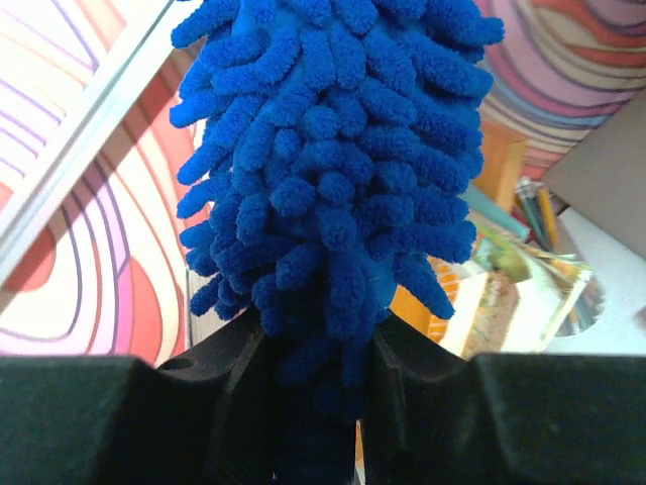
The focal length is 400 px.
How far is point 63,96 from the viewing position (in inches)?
12.08

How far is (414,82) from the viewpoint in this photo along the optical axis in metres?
0.094

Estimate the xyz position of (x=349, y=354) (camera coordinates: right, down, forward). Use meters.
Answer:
(0.007, 0.028, 0.099)

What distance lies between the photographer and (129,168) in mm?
355

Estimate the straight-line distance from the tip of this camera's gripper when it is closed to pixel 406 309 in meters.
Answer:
0.111

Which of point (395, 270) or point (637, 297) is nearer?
point (395, 270)

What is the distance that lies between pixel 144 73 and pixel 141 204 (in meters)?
0.133

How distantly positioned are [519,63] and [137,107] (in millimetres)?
390

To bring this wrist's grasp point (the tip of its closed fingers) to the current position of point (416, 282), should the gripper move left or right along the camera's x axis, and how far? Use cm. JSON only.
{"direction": "right", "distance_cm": 2.7}

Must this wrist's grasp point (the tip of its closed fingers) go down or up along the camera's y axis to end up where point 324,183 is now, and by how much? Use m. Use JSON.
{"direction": "up", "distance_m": 0.031}

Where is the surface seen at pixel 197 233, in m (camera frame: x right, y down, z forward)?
(-0.036, -0.002, 0.113)

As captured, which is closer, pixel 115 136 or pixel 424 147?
pixel 424 147

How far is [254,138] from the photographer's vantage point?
0.096 meters

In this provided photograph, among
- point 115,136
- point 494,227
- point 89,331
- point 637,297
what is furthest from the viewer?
point 89,331

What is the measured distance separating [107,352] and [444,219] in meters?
0.465

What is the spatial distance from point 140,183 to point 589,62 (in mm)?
499

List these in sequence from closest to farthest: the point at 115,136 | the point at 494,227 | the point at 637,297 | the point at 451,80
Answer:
1. the point at 451,80
2. the point at 494,227
3. the point at 115,136
4. the point at 637,297

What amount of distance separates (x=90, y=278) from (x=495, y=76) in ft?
1.561

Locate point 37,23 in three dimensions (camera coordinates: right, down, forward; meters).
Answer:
(-0.204, -0.156, 0.281)

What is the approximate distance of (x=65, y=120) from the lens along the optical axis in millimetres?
284

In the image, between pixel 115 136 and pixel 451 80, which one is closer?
pixel 451 80

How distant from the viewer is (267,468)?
9.5cm

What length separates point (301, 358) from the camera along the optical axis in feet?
0.331

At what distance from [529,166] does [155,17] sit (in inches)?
17.56

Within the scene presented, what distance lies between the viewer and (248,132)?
0.098 m

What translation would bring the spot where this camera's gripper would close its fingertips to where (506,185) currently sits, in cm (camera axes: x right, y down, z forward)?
(10.6, -5.0, 7.5)

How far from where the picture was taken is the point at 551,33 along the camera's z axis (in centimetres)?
41.7
